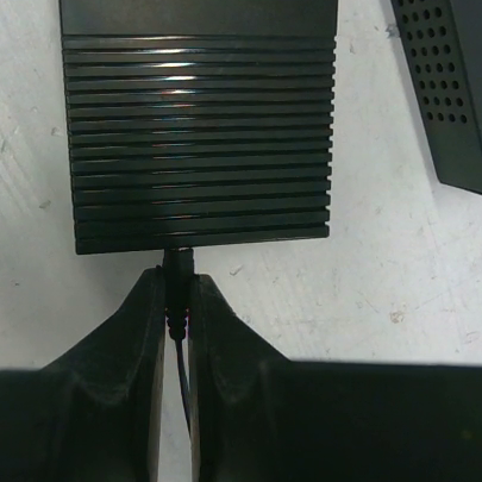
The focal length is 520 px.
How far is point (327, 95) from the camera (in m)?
0.124
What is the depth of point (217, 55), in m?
0.118
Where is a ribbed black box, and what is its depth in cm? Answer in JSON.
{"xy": [199, 12], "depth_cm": 11.5}
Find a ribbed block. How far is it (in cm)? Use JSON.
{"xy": [199, 112], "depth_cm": 12.0}
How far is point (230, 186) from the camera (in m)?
0.124
